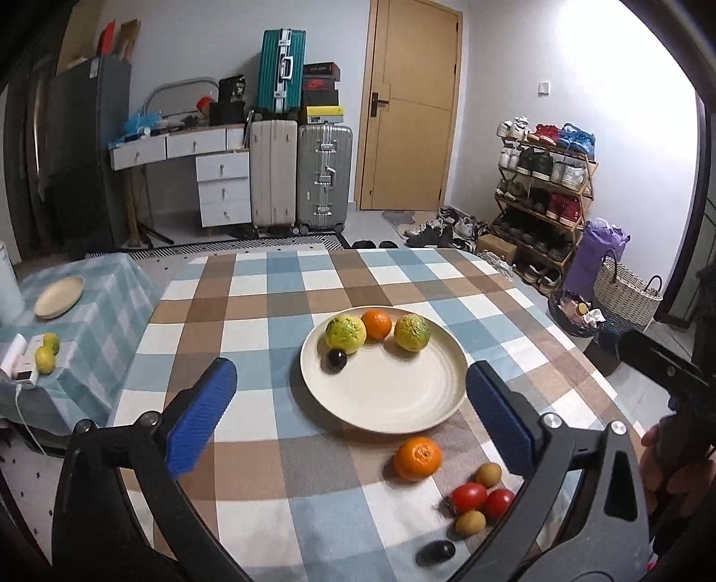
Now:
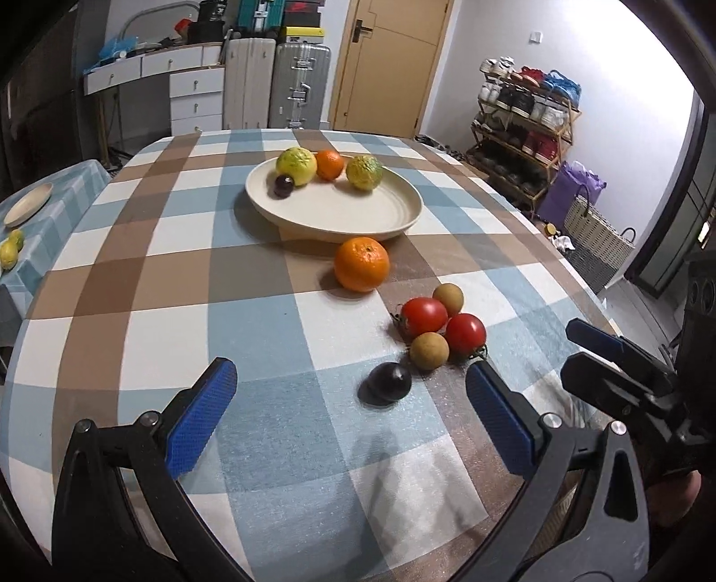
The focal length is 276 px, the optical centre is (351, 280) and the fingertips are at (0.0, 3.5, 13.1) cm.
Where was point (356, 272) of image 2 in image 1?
[415, 471]
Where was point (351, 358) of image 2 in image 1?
[411, 535]
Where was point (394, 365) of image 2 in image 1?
[443, 543]
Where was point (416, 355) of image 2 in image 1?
[461, 529]
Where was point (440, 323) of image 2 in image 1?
[480, 501]
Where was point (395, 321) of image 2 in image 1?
[445, 503]
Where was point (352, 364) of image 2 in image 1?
[412, 539]
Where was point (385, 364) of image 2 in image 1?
[437, 542]
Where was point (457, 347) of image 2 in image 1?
[491, 518]
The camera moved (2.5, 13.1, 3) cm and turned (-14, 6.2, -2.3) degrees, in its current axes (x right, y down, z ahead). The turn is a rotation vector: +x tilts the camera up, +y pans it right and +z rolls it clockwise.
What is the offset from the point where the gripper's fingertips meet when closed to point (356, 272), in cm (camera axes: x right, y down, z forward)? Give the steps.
Same point in image 1: (415, 471)
Lens distortion: too large to triangulate
Depth ~ 21.8 cm
Right of the camera = (x - centre x) * depth / focal length = (356 - 351) * 21.8 / 276 = 0.4 cm
Down from the camera = (y - centre y) * depth / focal length = (272 - 280) * 21.8 / 276 = -0.6 cm
Offset = (right, down, depth) - fingertips = (0.4, -0.6, 21.8) - (0.0, 3.5, 13.1) = (0.4, -4.1, 8.7) cm
Between the fingers? no
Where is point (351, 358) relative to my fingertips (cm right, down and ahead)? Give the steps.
Same point in image 1: (411, 535)
Lens distortion: too large to triangulate
Depth ~ 18.9 cm
Right of the camera ~ 0.0 cm
Down from the camera ~ 5.5 cm
Offset = (right, down, depth) - fingertips = (0.0, 5.5, 18.9) - (0.0, 3.5, 13.1) = (0.0, 2.0, 5.8) cm
Between the fingers? no
